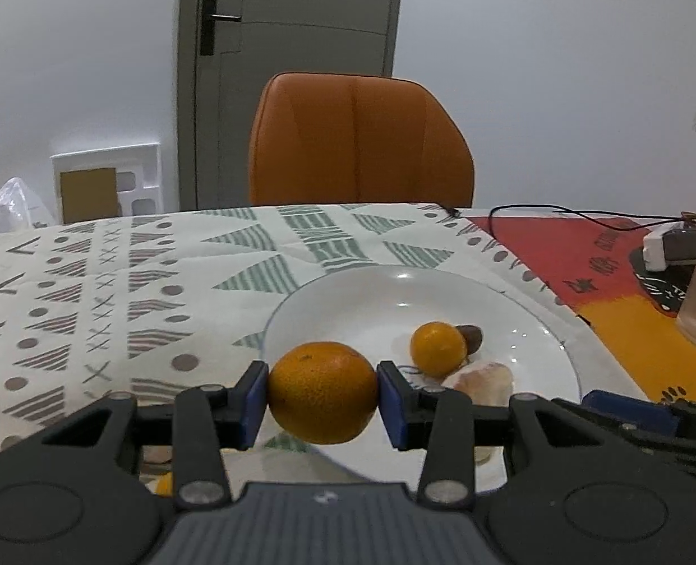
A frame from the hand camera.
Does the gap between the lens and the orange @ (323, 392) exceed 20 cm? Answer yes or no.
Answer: No.
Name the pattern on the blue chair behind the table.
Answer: The chair is plain brown, not blue.
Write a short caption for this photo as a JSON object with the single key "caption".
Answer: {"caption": "A robot gripper at a table with fruit and a patterned tablecloth"}
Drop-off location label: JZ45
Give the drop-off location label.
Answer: The drop-off location label is JZ45.
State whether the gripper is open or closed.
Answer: The gripper is partly open, with its fingers apart around a round orange fruit.
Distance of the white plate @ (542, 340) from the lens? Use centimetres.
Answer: 28.4 cm.
